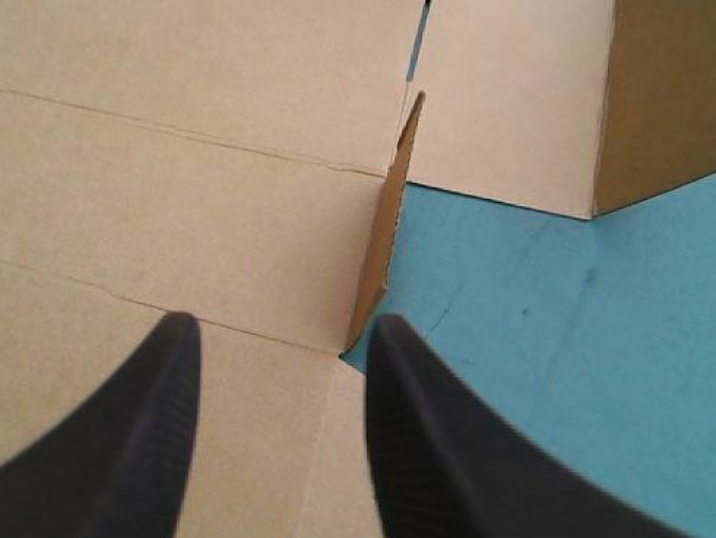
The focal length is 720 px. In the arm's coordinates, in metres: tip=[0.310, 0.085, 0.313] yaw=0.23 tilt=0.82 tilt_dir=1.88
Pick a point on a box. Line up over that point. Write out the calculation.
Box: at (174, 34)
Where the gripper would land: (316, 467)
Error right in the image ~ -0.082 m
Error up in the image ~ 0.241 m
Image right, in the arm's axes = (cos(yaw), sin(yaw)) = (cos(0.23), sin(0.23)) = (0.974, 0.228)
Image up, in the arm's axes = (-sin(yaw), cos(yaw)) = (-0.228, 0.974)
Move = error right * image right + error up * image up = -0.082 * (0.974, 0.228) + 0.241 * (-0.228, 0.974) = (-0.135, 0.216) m
New position = tip + move = (0.310, 0.085) + (-0.135, 0.216) = (0.175, 0.301) m
Length of the move = sqrt((-0.135)**2 + 0.216**2) = 0.255 m
Lined up before moving (within 0.02 m)? 0.255 >= 0.02, so no
